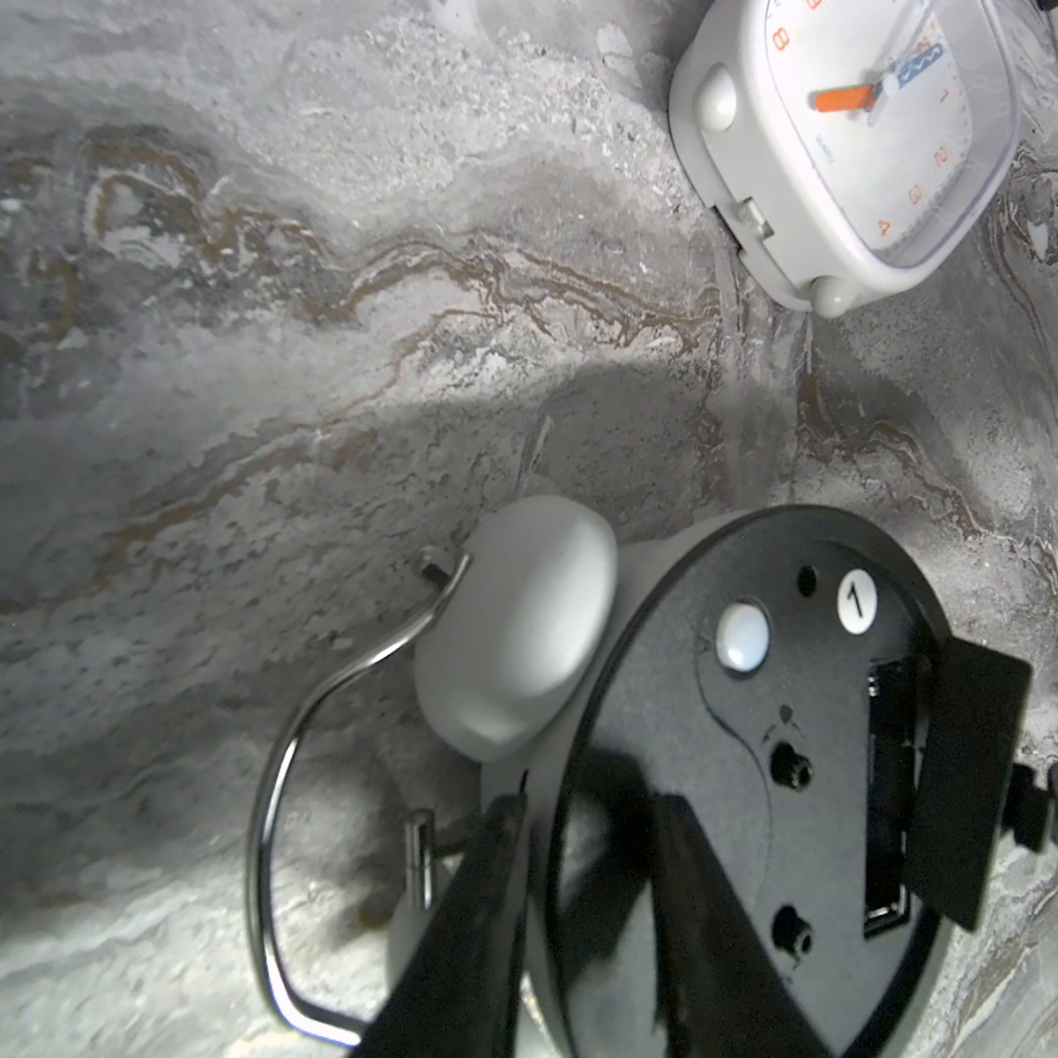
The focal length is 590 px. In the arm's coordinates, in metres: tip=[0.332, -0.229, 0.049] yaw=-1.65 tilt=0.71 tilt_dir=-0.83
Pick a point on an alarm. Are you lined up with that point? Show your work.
Alarm: at (844, 108)
Spot straight below the gripper: (593, 836)
Gap right in the picture ≈ 0.084 m
Gap up in the picture ≈ 0.147 m
Picture right, in the arm's axes = (cos(yaw), sin(yaw)) = (cos(-1.65), sin(-1.65)) = (-0.079, -0.997)
Picture up, in the arm's axes = (-sin(yaw), cos(yaw)) = (0.997, -0.079)
Move = gap right * picture right + gap up * picture up = 0.084 * (-0.079, -0.997) + 0.147 * (0.997, -0.079) = (0.140, -0.095) m
Goal = tip + move = (0.332, -0.229) + (0.140, -0.095) = (0.472, -0.324) m
Length of the move = sqrt(0.140^2 + (-0.095)^2) = 0.169 m
Lined up (within 0.02 m)? 0.169 >= 0.02, so no
